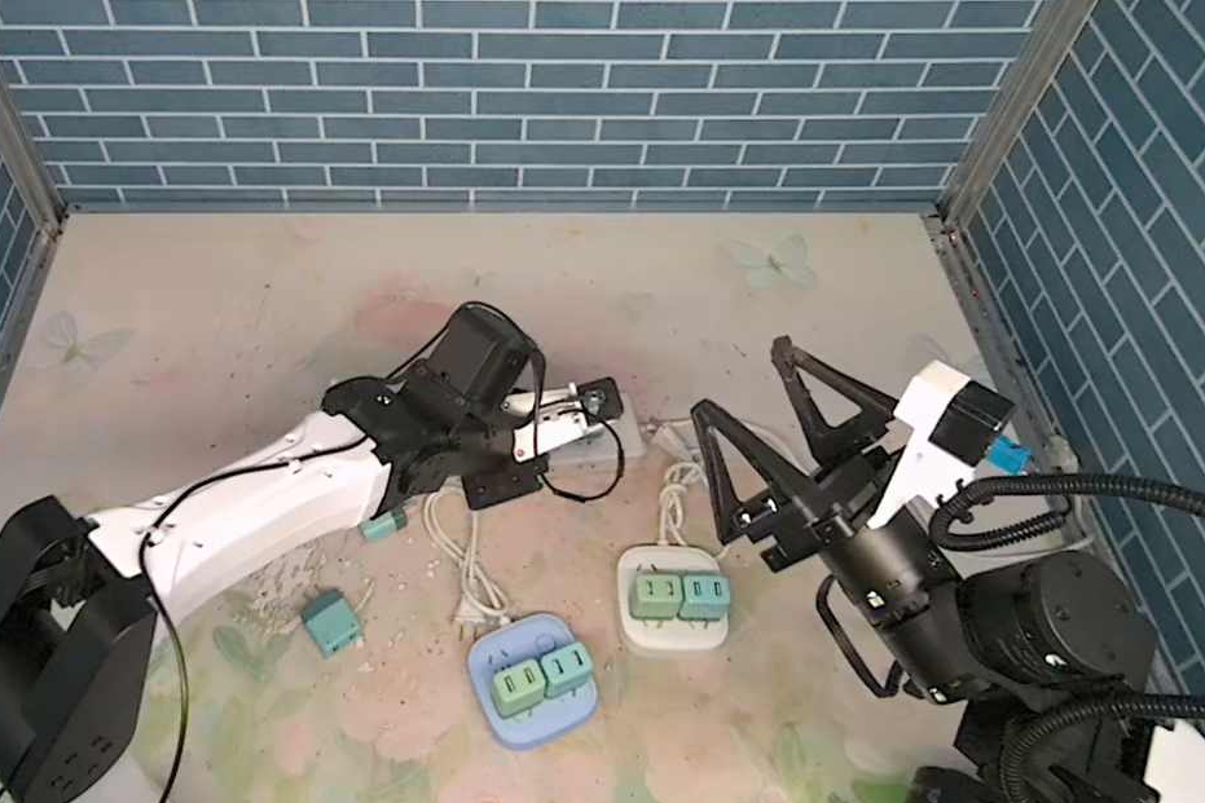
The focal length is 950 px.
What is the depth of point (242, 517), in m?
0.514
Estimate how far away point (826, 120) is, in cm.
116.7
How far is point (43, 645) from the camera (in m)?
0.480
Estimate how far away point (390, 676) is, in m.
0.861
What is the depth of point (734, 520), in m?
0.531
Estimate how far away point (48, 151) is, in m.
1.208
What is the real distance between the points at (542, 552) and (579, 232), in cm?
44.1
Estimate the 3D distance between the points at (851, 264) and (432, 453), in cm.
79.7
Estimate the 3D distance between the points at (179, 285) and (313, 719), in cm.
54.9
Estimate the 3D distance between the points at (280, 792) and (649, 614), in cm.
35.1
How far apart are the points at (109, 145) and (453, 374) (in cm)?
73.8
